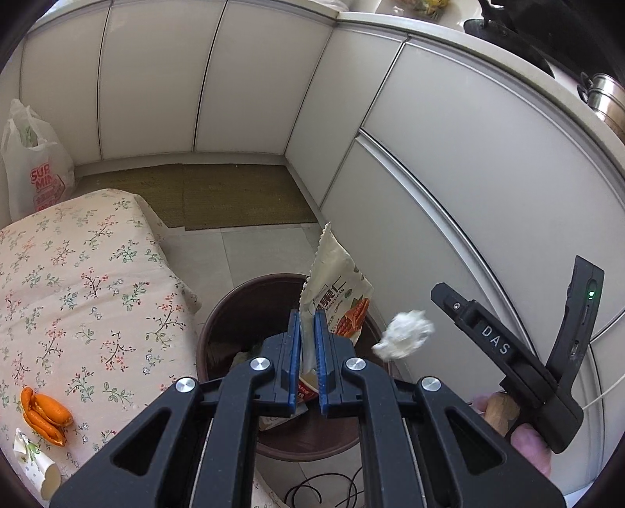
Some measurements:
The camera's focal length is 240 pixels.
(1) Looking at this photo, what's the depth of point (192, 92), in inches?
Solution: 24.3 inches
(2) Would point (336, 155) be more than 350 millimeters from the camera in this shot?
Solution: yes
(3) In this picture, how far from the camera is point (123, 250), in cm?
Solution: 29.9 centimeters
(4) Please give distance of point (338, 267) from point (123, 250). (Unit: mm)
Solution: 349 millimeters
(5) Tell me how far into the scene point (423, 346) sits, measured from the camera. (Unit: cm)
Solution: 48.6 centimeters
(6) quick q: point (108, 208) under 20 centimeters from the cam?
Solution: no
